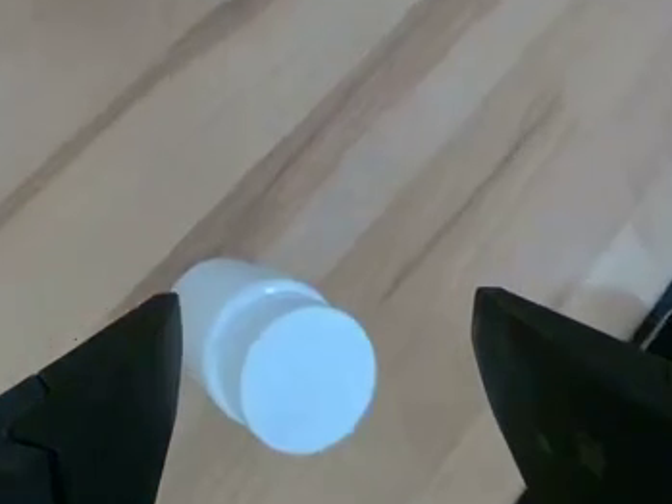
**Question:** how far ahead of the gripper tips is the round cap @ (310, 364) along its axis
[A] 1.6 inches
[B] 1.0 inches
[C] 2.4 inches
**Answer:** [B]

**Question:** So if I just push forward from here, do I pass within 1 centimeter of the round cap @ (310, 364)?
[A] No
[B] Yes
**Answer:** [A]

